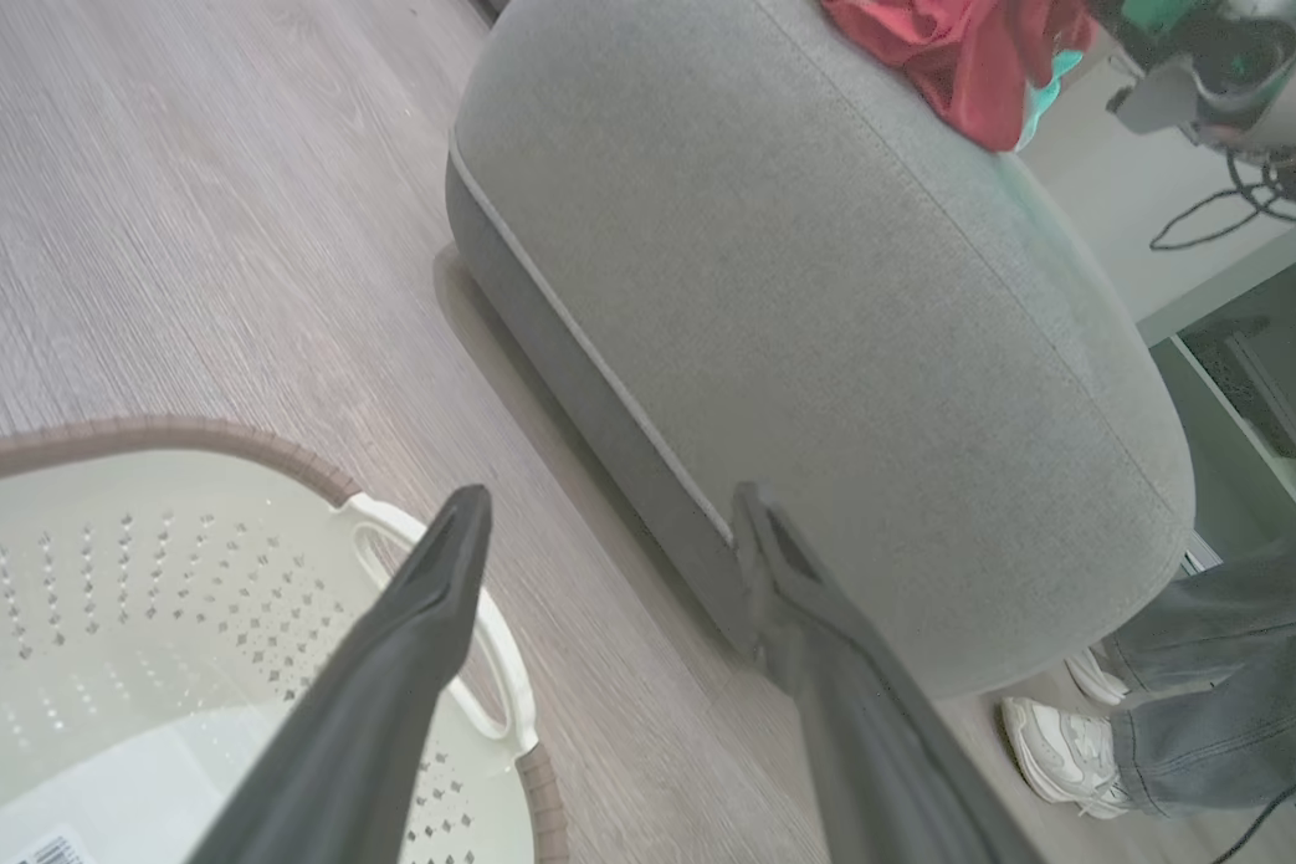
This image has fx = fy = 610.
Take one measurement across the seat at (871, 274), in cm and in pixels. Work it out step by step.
Physical size ≈ 35.1 cm
Edge pixels: (603, 465), (1023, 166)
Size in the image = √((1023 - 603)² + (465 - 166)²) = 516 px
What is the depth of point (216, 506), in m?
0.234
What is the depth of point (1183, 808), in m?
0.683
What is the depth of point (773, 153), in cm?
36.4
